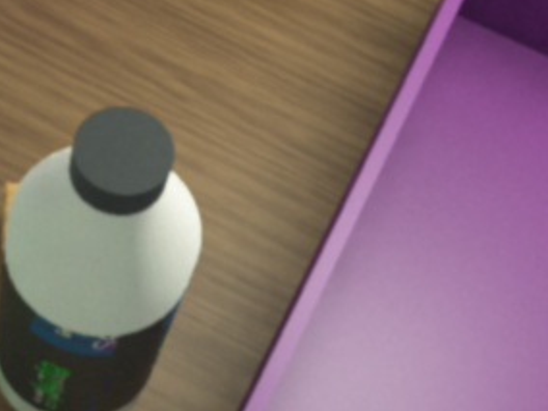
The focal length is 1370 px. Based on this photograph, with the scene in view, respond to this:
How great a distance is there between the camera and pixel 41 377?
0.48m

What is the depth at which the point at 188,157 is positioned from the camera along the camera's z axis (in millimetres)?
591

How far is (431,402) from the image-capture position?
0.56 meters

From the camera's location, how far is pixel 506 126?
2.068 feet

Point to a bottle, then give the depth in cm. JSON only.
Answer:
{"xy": [93, 273], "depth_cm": 41.6}
